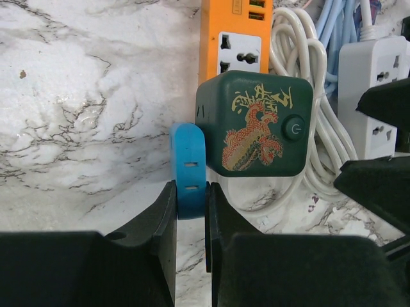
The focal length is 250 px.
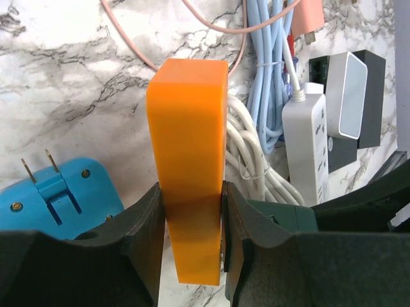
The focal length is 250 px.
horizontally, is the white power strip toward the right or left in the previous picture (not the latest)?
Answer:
right
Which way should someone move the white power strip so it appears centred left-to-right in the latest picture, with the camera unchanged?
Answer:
left
